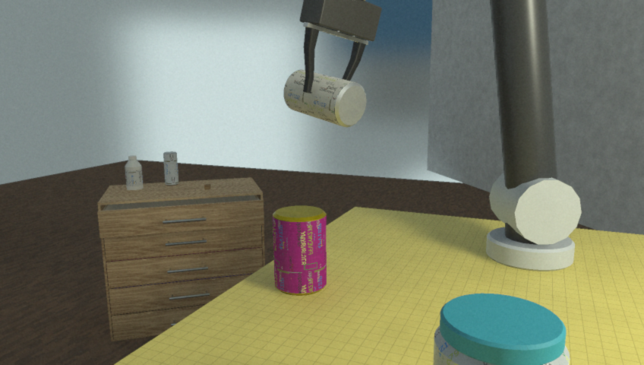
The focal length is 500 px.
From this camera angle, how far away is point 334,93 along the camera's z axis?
0.712 meters

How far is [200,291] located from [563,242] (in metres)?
1.425

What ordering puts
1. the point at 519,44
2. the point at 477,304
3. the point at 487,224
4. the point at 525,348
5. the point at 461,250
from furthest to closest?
the point at 487,224 → the point at 461,250 → the point at 519,44 → the point at 477,304 → the point at 525,348

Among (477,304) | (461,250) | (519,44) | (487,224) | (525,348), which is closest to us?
(525,348)

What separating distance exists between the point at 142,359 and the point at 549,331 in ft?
1.329

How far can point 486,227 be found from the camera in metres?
0.996

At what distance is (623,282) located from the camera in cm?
72.2

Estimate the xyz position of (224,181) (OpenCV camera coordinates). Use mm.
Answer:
(-412, -5, 2124)

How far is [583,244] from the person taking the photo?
2.921ft

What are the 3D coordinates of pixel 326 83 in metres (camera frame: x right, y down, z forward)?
(0.007, -0.144, 0.731)

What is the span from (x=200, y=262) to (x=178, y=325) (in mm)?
1310

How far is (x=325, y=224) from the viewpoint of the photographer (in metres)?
0.691

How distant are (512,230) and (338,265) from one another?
0.284 metres

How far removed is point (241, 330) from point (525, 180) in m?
0.477

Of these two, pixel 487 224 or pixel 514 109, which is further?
pixel 487 224

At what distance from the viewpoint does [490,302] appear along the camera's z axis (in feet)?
1.212

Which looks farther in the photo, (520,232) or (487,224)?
(487,224)

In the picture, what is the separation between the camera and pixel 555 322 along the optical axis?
33.8 cm

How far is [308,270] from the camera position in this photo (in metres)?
0.677

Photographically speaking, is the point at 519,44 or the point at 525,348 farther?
the point at 519,44

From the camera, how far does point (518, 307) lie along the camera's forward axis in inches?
14.19

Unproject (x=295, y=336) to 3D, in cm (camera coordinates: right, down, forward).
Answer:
(-3.1, 17.6, 57.6)

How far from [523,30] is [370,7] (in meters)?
0.222
